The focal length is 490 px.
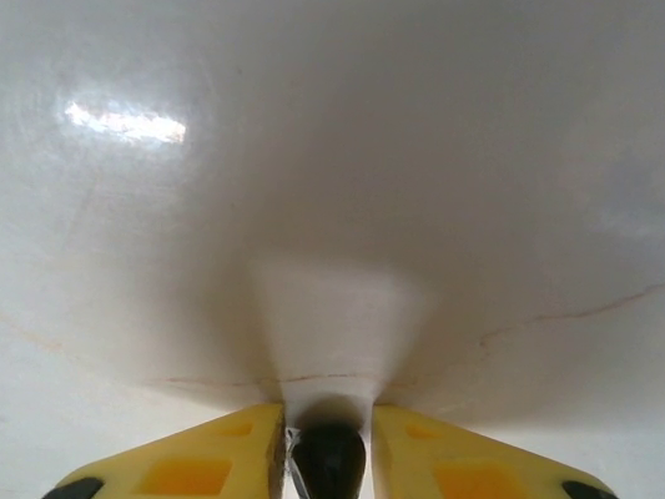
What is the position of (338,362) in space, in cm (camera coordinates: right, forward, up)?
(0.1, 7.9, -1.8)

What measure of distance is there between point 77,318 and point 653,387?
0.303 ft

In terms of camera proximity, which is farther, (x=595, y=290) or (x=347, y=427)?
(x=347, y=427)

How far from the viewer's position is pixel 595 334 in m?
0.071

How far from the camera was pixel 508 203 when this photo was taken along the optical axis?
5.6cm

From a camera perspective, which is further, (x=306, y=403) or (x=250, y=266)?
(x=306, y=403)

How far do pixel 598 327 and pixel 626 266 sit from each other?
1.2 cm

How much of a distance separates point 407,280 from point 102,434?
7.9 cm

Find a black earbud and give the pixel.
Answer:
[328, 467]

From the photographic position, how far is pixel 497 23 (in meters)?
0.043

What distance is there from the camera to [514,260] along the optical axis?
62mm

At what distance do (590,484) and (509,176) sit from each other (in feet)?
0.138

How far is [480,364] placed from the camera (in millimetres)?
78

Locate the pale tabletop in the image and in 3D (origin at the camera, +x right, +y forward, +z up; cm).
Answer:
(325,140), at (-0.1, 5.2, 1.2)

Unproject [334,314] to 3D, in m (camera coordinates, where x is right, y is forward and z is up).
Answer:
(0.000, 0.071, -0.010)

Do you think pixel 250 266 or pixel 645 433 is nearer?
pixel 250 266

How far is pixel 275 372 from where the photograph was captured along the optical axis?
0.271 feet

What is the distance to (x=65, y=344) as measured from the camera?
81 mm

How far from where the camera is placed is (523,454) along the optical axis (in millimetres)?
70
